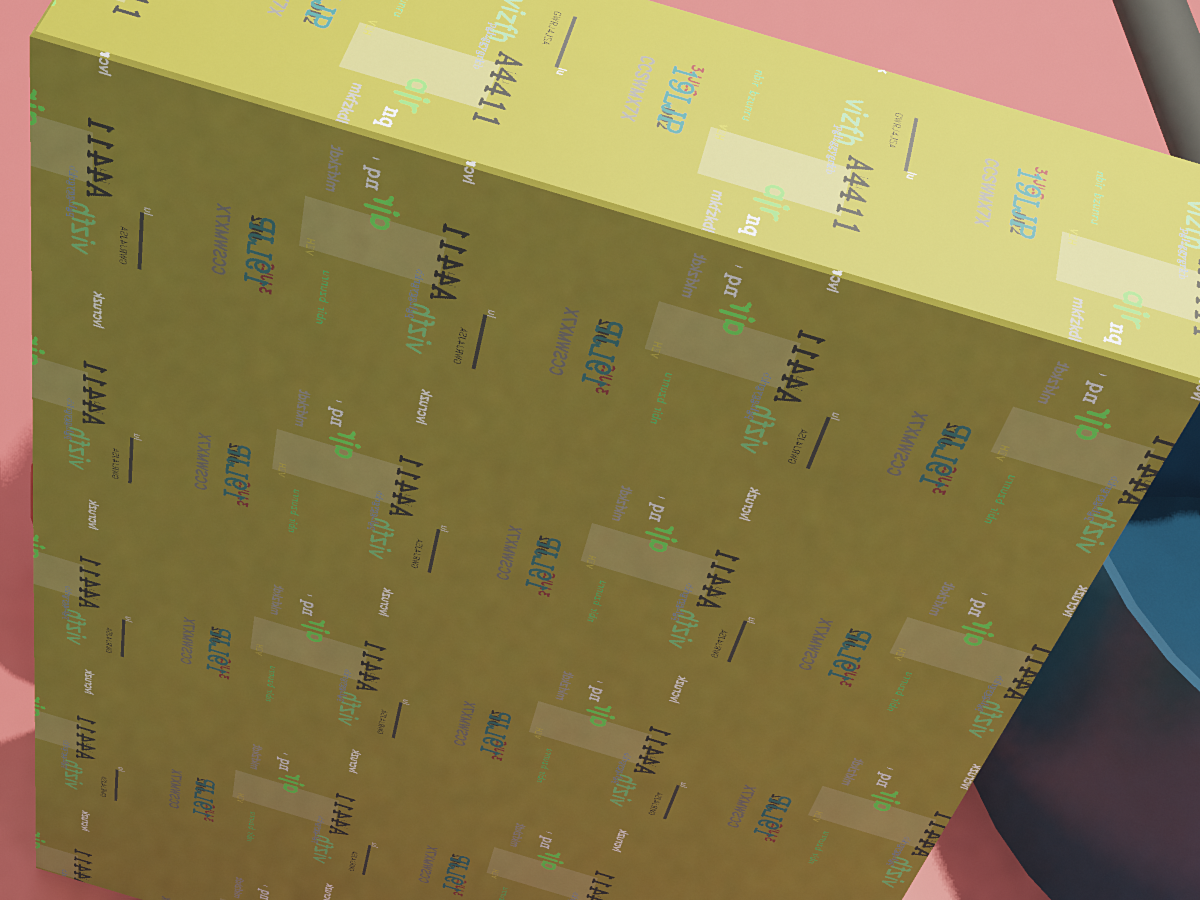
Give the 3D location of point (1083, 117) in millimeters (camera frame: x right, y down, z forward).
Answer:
(189, -130, 890)

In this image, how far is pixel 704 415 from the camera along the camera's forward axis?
1.378ft

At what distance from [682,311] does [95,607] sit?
7.01 inches

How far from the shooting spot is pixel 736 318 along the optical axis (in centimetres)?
40.0

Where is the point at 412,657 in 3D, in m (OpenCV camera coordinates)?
(-0.041, 0.045, 0.498)

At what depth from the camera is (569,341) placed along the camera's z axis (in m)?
0.413

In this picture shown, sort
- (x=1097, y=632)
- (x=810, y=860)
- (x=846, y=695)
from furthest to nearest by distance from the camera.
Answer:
(x=1097, y=632) > (x=810, y=860) > (x=846, y=695)

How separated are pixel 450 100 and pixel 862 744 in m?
0.172

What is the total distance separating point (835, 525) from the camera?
0.434 metres

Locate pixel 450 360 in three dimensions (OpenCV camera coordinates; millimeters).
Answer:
(-28, -17, 424)

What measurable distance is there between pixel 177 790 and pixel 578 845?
0.102 metres

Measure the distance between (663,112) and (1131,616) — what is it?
9.55 inches

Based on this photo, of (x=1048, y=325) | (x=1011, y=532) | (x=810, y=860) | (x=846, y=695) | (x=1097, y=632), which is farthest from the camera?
(x=1097, y=632)

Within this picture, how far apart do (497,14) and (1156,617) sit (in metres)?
0.397

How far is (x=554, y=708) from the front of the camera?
0.500 meters

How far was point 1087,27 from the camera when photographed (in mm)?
927

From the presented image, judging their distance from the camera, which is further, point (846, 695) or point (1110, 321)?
point (846, 695)

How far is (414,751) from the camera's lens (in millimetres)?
525

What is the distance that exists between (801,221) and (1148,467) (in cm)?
7.6

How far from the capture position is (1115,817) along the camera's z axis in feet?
2.038

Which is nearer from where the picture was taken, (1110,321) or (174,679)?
(1110,321)

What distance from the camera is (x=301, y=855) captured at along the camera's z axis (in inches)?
22.52
